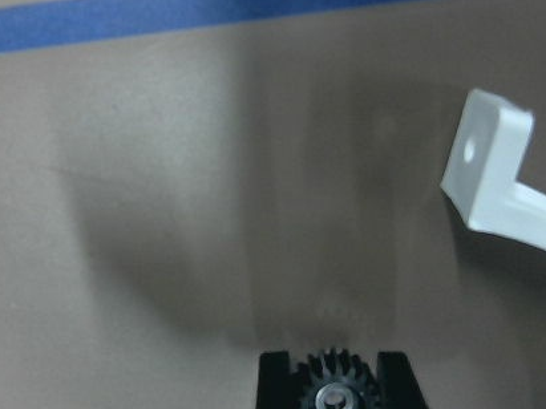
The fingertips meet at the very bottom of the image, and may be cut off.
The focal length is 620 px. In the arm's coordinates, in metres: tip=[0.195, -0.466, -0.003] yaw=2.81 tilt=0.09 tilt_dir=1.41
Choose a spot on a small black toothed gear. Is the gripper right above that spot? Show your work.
Small black toothed gear: pixel (339, 407)
Where the gripper would land: (333, 390)
Error right in the image: about 0.000 m
Error up in the image: about 0.006 m (measured in the arm's xy plane; from this camera angle, the point appears below the landing spot)
Image right, in the arm's axes = (cos(yaw), sin(yaw)) = (cos(2.81), sin(2.81)) = (-0.946, 0.326)
Image up, in the arm's axes = (-sin(yaw), cos(yaw)) = (-0.326, -0.946)
Move = error right * image right + error up * image up = 0.000 * (-0.946, 0.326) + 0.006 * (-0.326, -0.946) = (-0.002, -0.006) m
New position = tip + move = (0.195, -0.466) + (-0.002, -0.006) = (0.193, -0.472) m
Distance to move = sqrt((-0.002)^2 + (-0.006)^2) = 0.006 m
Lined up (within 0.02 m)? 0.006 < 0.02, so yes
